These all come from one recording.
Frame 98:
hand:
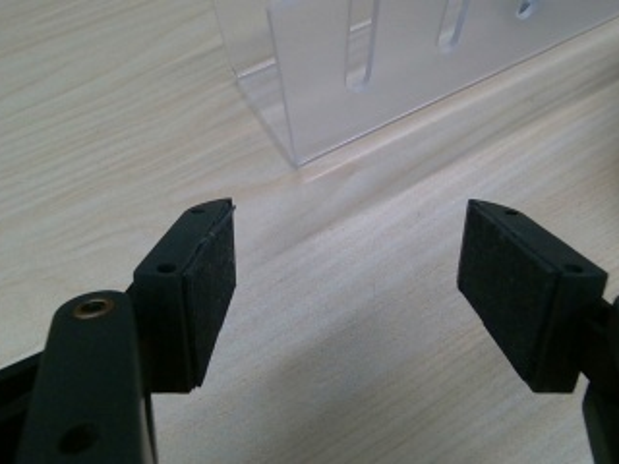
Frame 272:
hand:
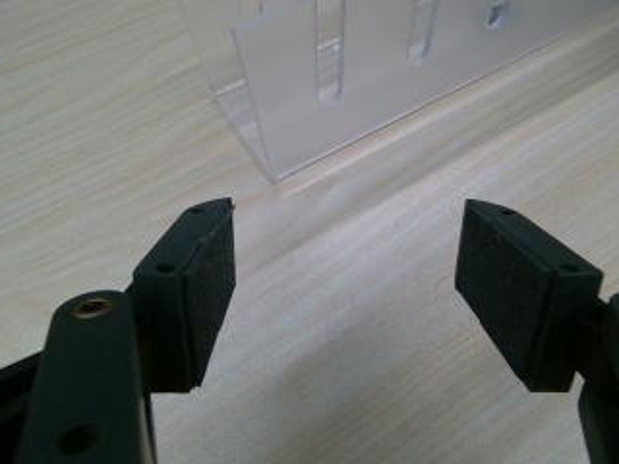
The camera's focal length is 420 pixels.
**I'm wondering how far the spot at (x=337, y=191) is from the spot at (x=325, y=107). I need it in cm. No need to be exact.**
3

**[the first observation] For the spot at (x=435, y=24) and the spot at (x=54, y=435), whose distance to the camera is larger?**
spot at (x=435, y=24)

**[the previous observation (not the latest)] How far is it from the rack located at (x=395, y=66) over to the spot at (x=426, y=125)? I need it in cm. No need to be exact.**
3

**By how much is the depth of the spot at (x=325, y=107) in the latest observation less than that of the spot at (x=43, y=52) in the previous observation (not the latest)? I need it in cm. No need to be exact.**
7

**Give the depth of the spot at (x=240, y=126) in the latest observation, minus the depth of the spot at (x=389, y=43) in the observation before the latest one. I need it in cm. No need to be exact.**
5

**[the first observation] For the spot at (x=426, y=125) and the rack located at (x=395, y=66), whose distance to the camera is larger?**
spot at (x=426, y=125)

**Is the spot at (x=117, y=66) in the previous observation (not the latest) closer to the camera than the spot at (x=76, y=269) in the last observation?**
No.

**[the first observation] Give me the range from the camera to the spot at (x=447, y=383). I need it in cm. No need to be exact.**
12

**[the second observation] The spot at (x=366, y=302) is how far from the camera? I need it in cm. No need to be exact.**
14

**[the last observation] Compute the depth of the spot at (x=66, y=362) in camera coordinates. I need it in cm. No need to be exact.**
6

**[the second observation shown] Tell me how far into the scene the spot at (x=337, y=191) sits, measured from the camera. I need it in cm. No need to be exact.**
17

